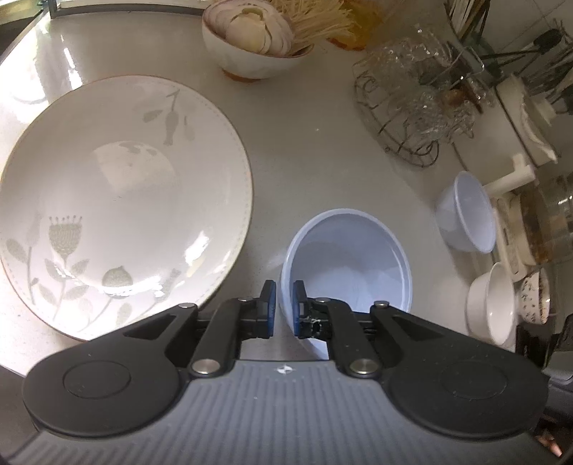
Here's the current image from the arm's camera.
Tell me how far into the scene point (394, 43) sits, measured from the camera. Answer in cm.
Roughly 24.7 centimetres.
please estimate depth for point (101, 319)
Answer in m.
Roughly 0.123 metres.
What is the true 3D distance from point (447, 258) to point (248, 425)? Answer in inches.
Roughly 13.9 inches.
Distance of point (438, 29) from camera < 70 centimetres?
Yes.
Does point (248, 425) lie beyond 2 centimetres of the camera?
Yes.
